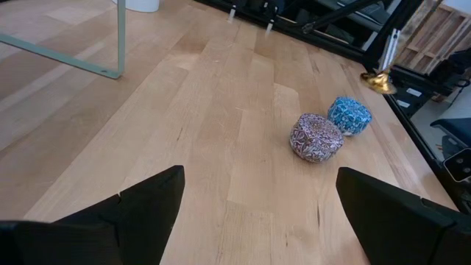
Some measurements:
[INFO] distance, fingertips to the round blue patterned candle @ (349, 114): 308 millimeters.
